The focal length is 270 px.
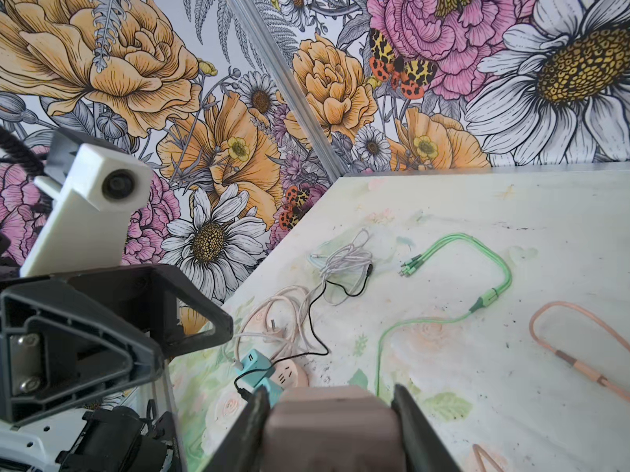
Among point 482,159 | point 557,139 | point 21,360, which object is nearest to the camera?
point 21,360

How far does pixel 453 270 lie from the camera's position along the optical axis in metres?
0.393

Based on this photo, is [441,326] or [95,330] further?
[441,326]

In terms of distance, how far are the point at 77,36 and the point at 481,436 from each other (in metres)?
0.901

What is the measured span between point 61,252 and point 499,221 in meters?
0.510

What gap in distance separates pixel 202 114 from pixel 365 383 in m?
0.688

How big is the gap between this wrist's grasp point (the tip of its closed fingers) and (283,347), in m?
0.419

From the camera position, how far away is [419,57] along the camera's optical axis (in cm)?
49.9

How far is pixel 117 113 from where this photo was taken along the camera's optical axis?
61.7 centimetres

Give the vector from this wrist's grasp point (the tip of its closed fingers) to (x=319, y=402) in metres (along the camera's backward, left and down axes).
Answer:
(0.007, 0.004, -0.004)

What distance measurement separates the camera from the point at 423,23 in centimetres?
45.8

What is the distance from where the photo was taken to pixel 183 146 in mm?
689

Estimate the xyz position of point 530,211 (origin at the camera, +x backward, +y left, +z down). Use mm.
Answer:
(-385, -332, -34)

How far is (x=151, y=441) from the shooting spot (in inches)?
16.85

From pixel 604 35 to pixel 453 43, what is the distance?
19.1cm

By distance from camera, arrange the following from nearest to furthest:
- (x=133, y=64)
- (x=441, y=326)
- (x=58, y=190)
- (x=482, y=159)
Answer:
(x=58, y=190) → (x=441, y=326) → (x=482, y=159) → (x=133, y=64)

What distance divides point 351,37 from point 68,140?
578mm

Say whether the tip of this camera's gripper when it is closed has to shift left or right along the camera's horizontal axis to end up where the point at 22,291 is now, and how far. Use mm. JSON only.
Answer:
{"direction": "left", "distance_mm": 148}

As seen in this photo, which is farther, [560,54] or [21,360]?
[560,54]

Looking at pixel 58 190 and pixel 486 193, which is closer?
pixel 58 190

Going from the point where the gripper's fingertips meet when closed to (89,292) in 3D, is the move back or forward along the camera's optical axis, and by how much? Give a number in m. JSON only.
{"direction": "forward", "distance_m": 0.078}

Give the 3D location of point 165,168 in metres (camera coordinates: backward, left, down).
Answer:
(-0.674, 0.358, -0.150)

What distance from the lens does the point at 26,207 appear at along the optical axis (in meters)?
0.562

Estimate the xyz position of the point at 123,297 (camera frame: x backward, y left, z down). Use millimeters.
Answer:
(-188, 130, 40)

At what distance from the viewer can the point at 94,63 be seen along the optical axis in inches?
23.25

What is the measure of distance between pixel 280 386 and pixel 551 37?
0.599 meters

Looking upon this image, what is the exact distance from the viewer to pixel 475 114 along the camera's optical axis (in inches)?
19.25
